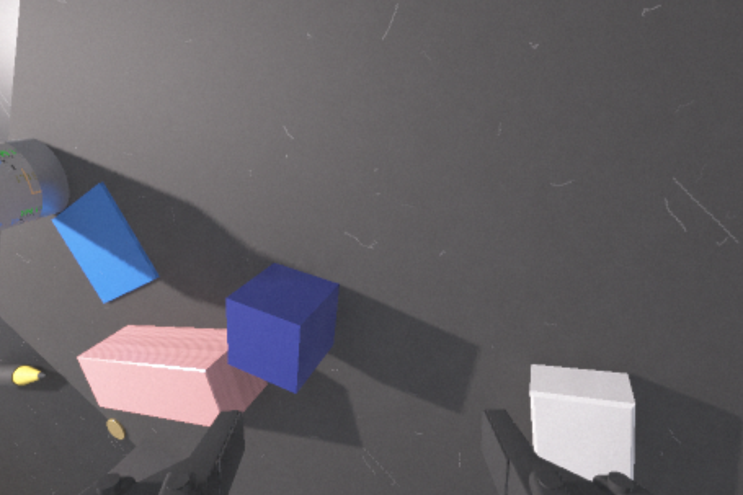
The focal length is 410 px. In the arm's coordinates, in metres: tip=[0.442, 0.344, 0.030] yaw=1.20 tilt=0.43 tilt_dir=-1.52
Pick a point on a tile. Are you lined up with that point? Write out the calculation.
Tile: at (105, 244)
Spot straight below the gripper: (421, 312)
Gap right in the image ≈ -0.188 m
Gap up in the image ≈ 0.001 m
Image right, in the arm's axes = (cos(yaw), sin(yaw)) = (cos(1.20), sin(1.20)) = (0.362, 0.932)
Image up, in the arm's axes = (-sin(yaw), cos(yaw)) = (-0.932, 0.362)
Move = gap right × image right + gap up × image up = -0.188 × (0.362, 0.932) + 0.001 × (-0.932, 0.362) = (-0.069, -0.175) m
Target = tip + move = (0.442, 0.344) + (-0.069, -0.175) = (0.373, 0.169) m
Length of the move = √((-0.069)² + (-0.175)²) = 0.188 m
Lined up (within 0.02 m)? 0.188 ≥ 0.02, so no
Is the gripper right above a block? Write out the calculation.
Block: at (281, 325)
Spot straight below the gripper: (421, 312)
Gap right in the image ≈ -0.046 m
Gap up in the image ≈ 0.003 m
Image right, in the arm's axes = (cos(yaw), sin(yaw)) = (cos(1.20), sin(1.20)) = (0.362, 0.932)
Image up, in the arm's axes = (-sin(yaw), cos(yaw)) = (-0.932, 0.362)
Move = gap right × image right + gap up × image up = -0.046 × (0.362, 0.932) + 0.003 × (-0.932, 0.362) = (-0.019, -0.042) m
Target = tip + move = (0.442, 0.344) + (-0.019, -0.042) = (0.423, 0.302) m
Length of the move = √((-0.019)² + (-0.042)²) = 0.046 m
Lined up (within 0.02 m)? 0.046 ≥ 0.02, so no
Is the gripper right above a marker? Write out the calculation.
Marker: at (8, 374)
Spot straight below the gripper: (421, 312)
Gap right in the image ≈ -0.325 m
Gap up in the image ≈ -0.131 m
Image right, in the arm's axes = (cos(yaw), sin(yaw)) = (cos(1.20), sin(1.20)) = (0.362, 0.932)
Image up, in the arm's axes = (-sin(yaw), cos(yaw)) = (-0.932, 0.362)
Move = gap right × image right + gap up × image up = -0.325 × (0.362, 0.932) + (-0.131) × (-0.932, 0.362) = (0.004, -0.350) m
Target = tip + move = (0.442, 0.344) + (0.004, -0.350) = (0.446, -0.006) m
Length of the move = √(0.004² + (-0.350)²) = 0.350 m
Lined up (within 0.02 m)? 0.350 ≥ 0.02, so no
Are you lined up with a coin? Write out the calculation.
Coin: at (116, 428)
Spot straight below the gripper: (421, 312)
Gap right in the image ≈ -0.229 m
Gap up in the image ≈ -0.160 m
Image right, in the arm's axes = (cos(yaw), sin(yaw)) = (cos(1.20), sin(1.20)) = (0.362, 0.932)
Image up, in the arm's axes = (-sin(yaw), cos(yaw)) = (-0.932, 0.362)
Move = gap right × image right + gap up × image up = -0.229 × (0.362, 0.932) + (-0.160) × (-0.932, 0.362) = (0.066, -0.271) m
Target = tip + move = (0.442, 0.344) + (0.066, -0.271) = (0.508, 0.073) m
Length of the move = √(0.066² + (-0.271)²) = 0.279 m
Lined up (within 0.02 m)? 0.279 ≥ 0.02, so no
